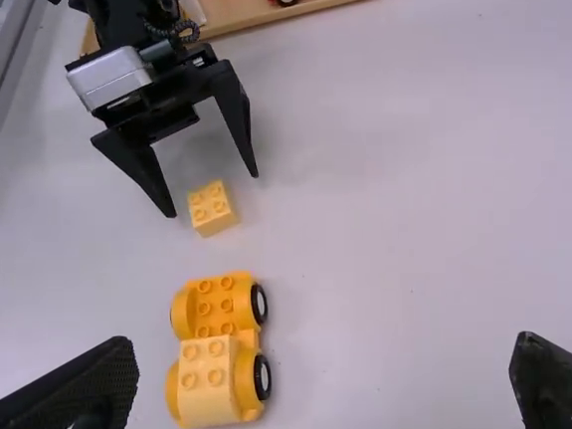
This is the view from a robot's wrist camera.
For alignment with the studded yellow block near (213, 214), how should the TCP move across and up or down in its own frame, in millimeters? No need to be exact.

left 85 and down 62

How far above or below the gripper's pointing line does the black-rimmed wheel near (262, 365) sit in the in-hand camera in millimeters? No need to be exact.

down 119

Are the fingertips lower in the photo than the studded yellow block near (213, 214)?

yes

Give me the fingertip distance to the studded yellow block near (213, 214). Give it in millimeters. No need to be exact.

230

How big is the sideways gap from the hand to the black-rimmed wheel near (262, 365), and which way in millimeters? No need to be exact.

left 37

